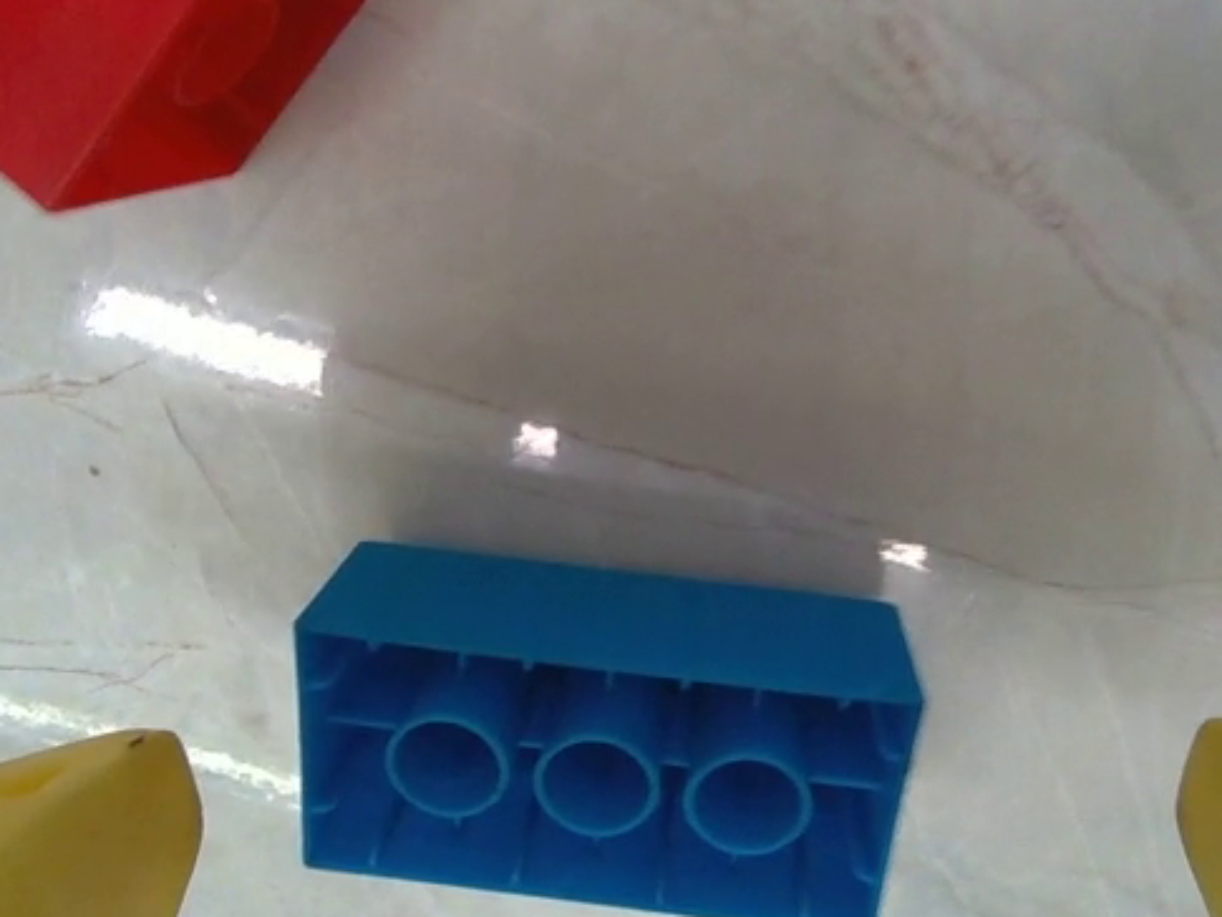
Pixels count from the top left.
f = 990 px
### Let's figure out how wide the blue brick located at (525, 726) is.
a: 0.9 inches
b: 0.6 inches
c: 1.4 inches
c

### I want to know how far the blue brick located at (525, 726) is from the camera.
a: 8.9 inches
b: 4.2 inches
b

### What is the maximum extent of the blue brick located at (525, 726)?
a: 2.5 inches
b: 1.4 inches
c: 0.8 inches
a

